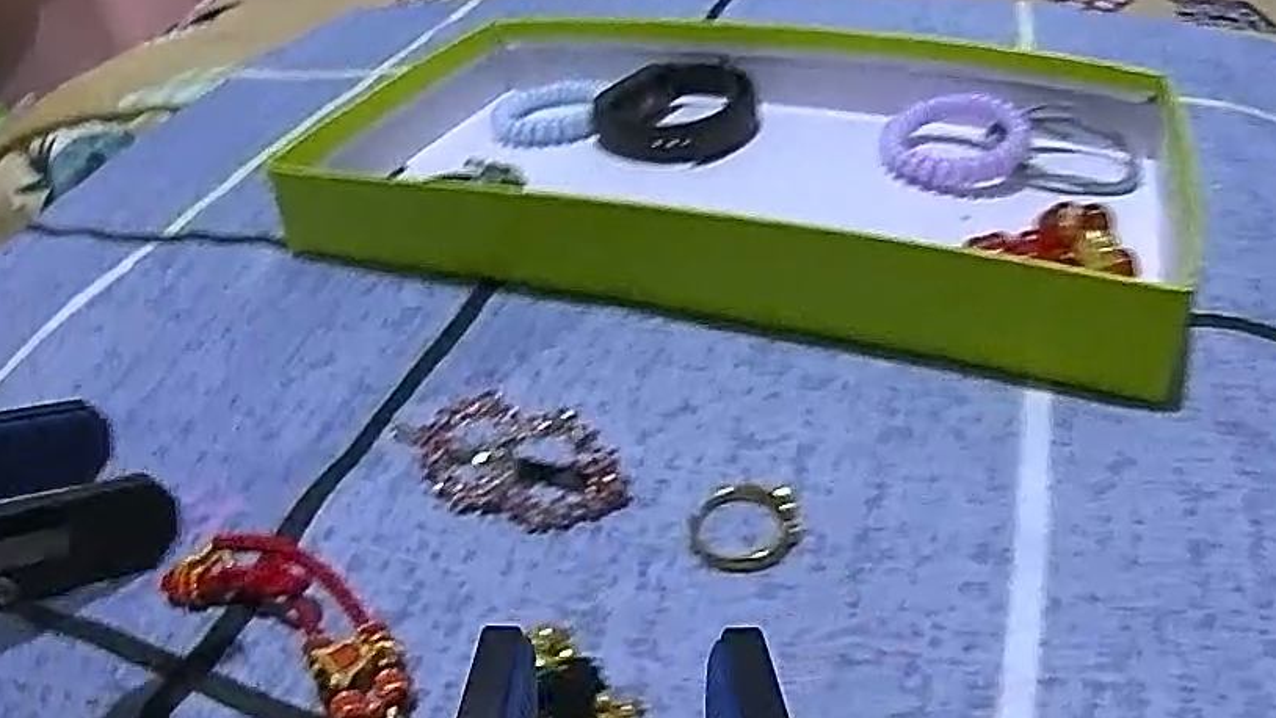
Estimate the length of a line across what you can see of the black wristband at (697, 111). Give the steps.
True size: about 5.9 cm
Endpoints: (593, 115), (757, 109)
Size in the image = sqrt((757 - 593)^2 + (115 - 109)^2) = 164 px
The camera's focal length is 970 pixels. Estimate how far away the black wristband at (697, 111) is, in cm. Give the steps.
Distance from the camera = focal length * true size / size in the image = 970 * 5.9 / 164 = 34.9 cm
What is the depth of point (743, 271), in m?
0.240
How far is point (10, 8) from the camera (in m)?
0.966
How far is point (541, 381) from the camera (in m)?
0.242
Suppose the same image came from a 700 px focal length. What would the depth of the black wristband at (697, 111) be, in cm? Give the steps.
Distance from the camera = focal length * true size / size in the image = 700 * 5.9 / 164 = 25.2 cm
